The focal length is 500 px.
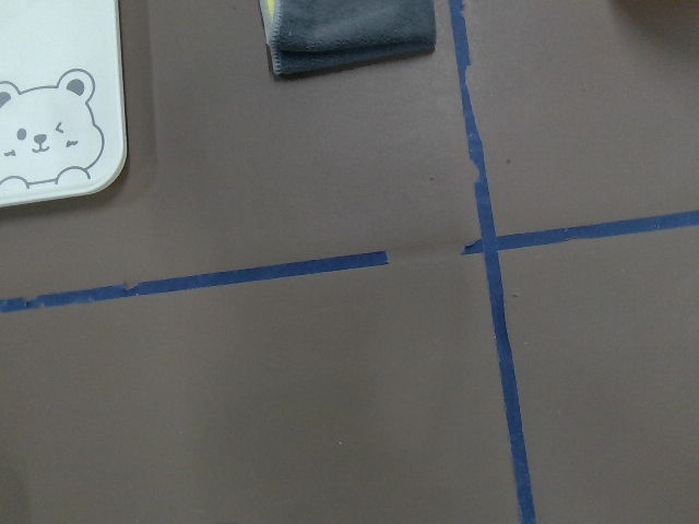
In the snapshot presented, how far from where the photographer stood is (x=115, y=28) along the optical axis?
0.393m

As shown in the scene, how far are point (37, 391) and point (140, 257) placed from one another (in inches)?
4.93

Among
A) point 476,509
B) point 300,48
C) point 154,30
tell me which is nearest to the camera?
point 476,509

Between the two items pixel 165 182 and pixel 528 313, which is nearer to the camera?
pixel 528 313

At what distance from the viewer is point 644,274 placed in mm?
344

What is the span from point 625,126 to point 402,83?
0.525ft

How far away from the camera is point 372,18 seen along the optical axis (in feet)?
1.199

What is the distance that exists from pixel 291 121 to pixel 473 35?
0.148m

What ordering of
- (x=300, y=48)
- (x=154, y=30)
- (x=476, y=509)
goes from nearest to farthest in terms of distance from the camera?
(x=476, y=509) → (x=300, y=48) → (x=154, y=30)

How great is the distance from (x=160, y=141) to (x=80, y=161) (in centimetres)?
6.4

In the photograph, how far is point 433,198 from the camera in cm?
36.2

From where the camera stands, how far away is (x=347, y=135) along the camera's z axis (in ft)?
1.222

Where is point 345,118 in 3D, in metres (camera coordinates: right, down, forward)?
(-0.004, -0.105, 0.374)

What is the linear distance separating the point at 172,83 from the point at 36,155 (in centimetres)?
12.0

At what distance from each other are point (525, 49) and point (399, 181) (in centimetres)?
13.3

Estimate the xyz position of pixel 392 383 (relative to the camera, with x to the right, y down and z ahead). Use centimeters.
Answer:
(2.9, 8.6, 35.2)

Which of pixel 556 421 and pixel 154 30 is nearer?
pixel 556 421

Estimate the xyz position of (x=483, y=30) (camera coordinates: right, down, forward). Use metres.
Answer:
(0.097, -0.170, 0.371)

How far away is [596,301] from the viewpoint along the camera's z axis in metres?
0.345

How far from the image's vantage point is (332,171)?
1.216 feet

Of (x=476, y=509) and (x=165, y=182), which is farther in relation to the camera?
(x=165, y=182)

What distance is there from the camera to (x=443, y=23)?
0.374 metres

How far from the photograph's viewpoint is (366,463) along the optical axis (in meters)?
0.348
